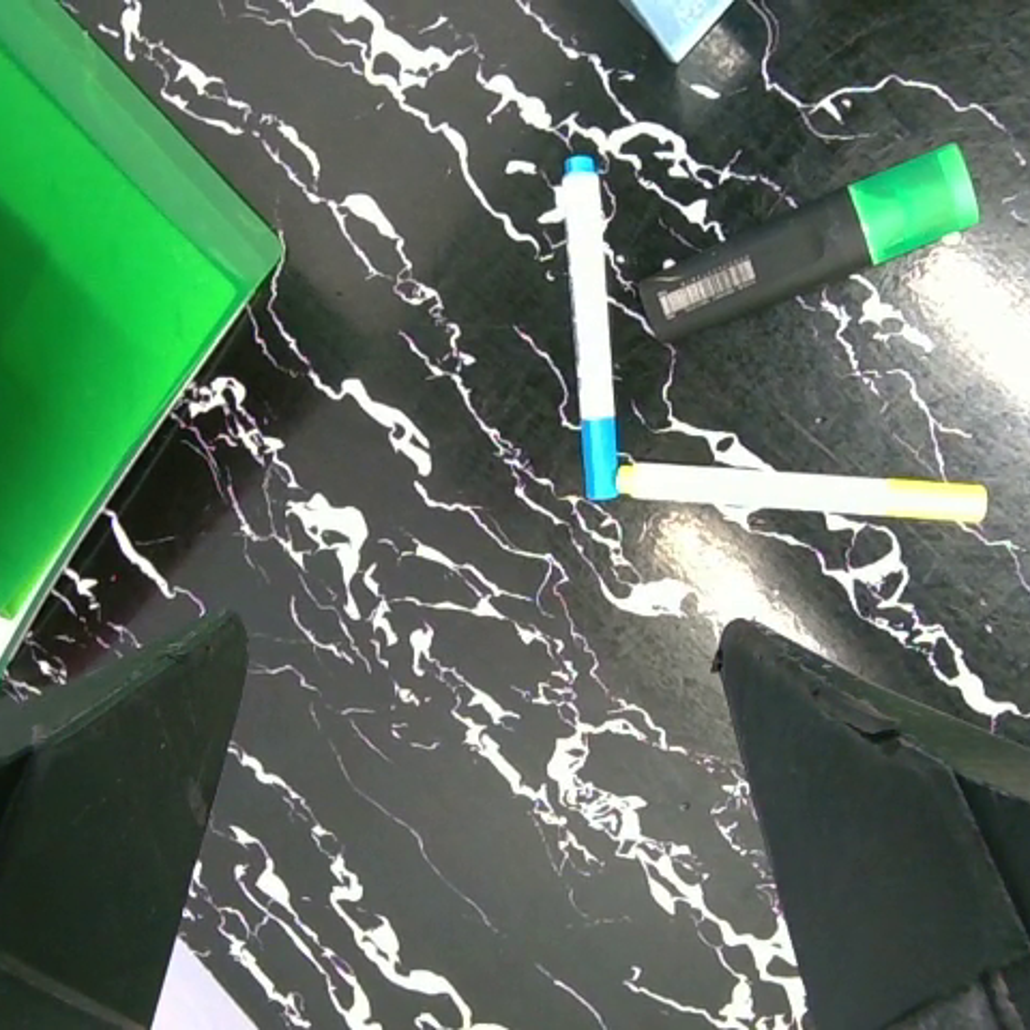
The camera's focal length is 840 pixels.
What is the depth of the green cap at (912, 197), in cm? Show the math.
Physical size ≈ 2.5 cm
Endpoints: (900, 166), (931, 242)
Size in pixels = √((931 − 900)² + (242 − 166)²) = 82 px
Distance = focal length × physical size ÷ size in pixels = 840 × 2.5 ÷ 82 = 25.6 cm
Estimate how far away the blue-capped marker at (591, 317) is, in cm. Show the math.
Physical size ≈ 12.2 cm
Endpoints: (576, 157), (608, 499)
Size in pixels = √((608 − 576)² + (499 − 157)²) = 343 px
Distance = focal length × physical size ÷ size in pixels = 840 × 12.2 ÷ 343 = 29.9 cm
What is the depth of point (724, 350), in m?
0.298
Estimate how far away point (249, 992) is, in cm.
43.1
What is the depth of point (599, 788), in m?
0.344
